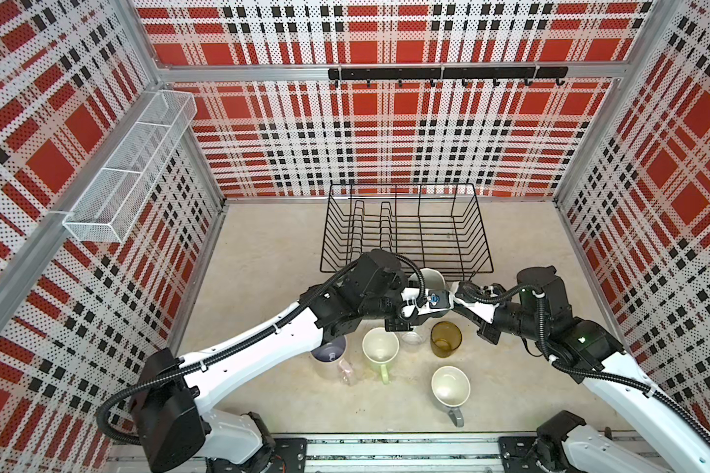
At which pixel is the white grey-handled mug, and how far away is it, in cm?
(451, 386), 85.1 cm
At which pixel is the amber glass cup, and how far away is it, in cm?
(446, 338), 90.1 cm
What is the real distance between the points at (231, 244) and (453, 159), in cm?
76.2
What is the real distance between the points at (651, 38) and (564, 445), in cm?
90.3
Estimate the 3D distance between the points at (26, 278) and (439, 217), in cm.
99.0
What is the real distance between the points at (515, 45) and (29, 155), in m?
1.01
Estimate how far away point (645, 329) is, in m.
0.89
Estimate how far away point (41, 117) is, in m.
0.61
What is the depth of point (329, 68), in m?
0.90
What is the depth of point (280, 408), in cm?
82.1
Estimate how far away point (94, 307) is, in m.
0.73
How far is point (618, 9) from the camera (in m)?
0.82
